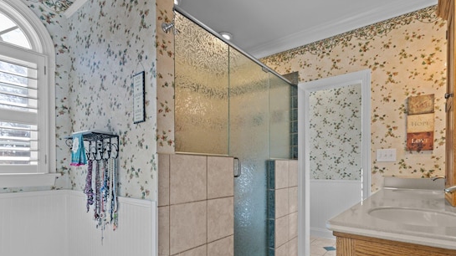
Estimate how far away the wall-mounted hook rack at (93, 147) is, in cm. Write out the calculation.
Edges: (65, 139), (119, 139)
Actual size ≈ 36.2 cm
Size in pixels = 119 − 65 = 54 px
Focal length ≈ 250 px
Depth = focal length × actual size ÷ size in pixels = 250 × 36.2 ÷ 54 = 167.6 cm
